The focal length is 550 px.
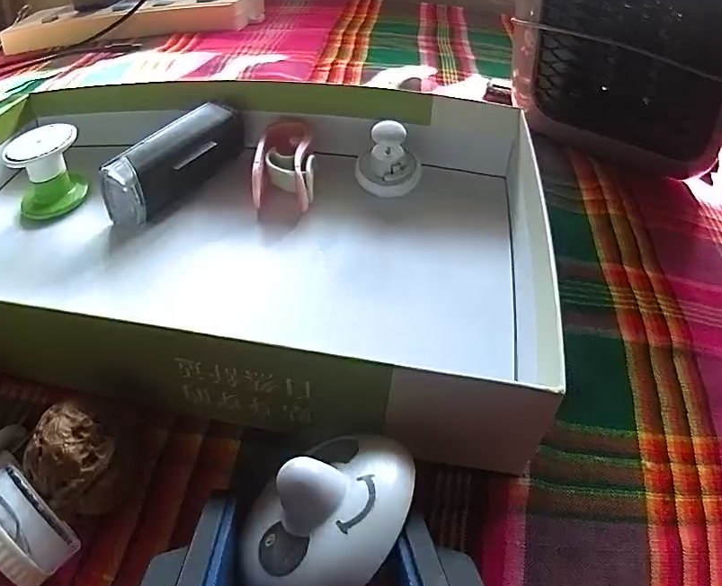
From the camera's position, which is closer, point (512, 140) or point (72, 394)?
point (72, 394)

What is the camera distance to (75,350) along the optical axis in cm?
12.7

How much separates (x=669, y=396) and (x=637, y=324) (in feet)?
0.099

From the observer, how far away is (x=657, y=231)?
0.722 ft

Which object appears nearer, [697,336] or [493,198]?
[697,336]

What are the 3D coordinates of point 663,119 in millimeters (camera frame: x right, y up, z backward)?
(143, 86, -226)

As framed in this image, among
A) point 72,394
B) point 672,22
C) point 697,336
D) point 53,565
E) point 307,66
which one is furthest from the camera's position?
point 307,66

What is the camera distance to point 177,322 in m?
0.166

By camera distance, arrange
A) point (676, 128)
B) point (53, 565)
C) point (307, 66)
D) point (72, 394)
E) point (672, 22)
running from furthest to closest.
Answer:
point (307, 66) > point (676, 128) > point (672, 22) > point (72, 394) > point (53, 565)

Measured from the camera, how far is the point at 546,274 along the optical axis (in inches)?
5.50

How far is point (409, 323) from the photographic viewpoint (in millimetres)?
168

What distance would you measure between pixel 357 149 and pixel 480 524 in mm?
165

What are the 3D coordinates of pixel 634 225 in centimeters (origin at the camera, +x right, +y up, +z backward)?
(11.9, 3.2, -22.0)

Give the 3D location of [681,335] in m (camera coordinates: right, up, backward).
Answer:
(0.114, -0.011, -0.173)

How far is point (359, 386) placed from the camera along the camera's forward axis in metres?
0.115

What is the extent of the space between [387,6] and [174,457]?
0.464m

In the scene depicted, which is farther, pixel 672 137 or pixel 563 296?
pixel 672 137

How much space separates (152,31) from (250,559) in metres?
0.439

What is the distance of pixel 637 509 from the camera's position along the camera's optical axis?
12.6 cm

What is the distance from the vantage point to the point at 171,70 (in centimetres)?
33.0

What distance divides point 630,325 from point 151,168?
17.9 centimetres

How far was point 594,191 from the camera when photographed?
23.6 centimetres

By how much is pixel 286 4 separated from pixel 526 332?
0.441 metres
